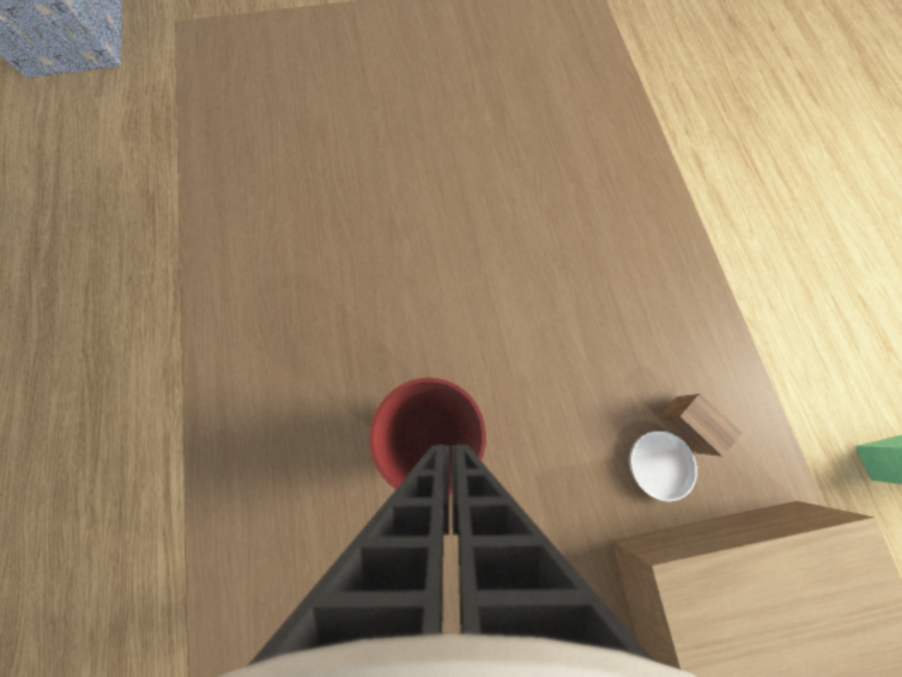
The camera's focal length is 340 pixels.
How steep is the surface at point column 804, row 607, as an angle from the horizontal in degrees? 0
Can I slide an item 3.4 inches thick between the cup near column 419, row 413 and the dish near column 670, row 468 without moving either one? yes
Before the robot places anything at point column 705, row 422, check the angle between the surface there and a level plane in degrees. 0
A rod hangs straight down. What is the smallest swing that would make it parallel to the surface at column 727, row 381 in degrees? 90
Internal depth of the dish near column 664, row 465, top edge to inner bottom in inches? 0.3
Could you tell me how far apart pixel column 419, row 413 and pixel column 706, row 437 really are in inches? 10.7
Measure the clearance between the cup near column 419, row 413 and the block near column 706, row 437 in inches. 7.9
